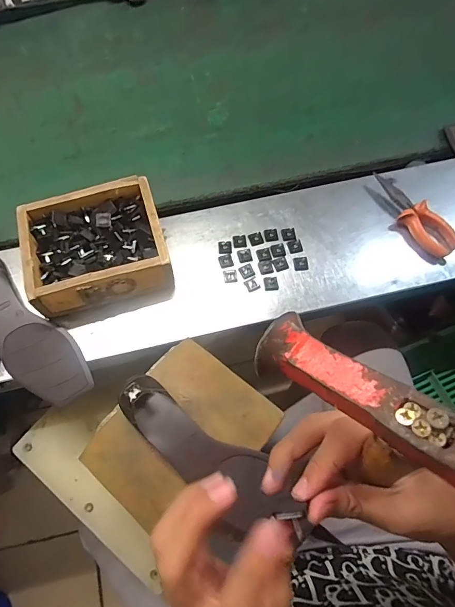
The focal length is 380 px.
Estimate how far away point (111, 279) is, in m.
0.49
